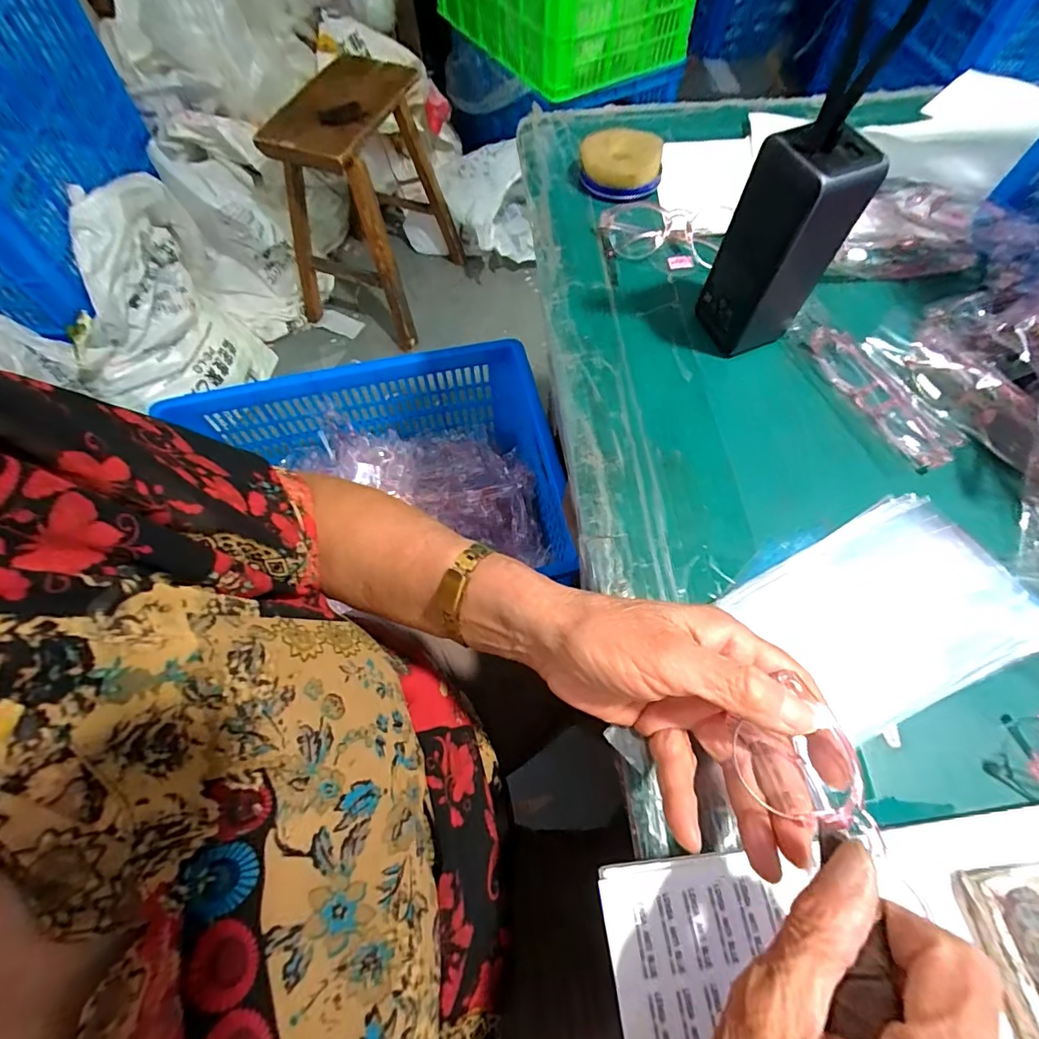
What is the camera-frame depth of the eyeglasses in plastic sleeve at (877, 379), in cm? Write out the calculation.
Edges: (793, 322), (951, 459)
Actual size parallel to the image plane ≈ 15.1 cm
Size in the image = √((951 − 793)² + (459 − 322)²) = 209 px
Focal length ≈ 490 px
Depth = focal length × actual size / size in the image = 490 × 15.1 / 209 = 35.4 cm
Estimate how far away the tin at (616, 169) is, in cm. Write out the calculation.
Edges: (578, 165), (662, 165)
Actual size parallel to the image plane ≈ 7.6 cm
Size in the image = 662 − 578 = 84 px
Depth = focal length × actual size / size in the image = 490 × 7.6 / 84 = 44.3 cm
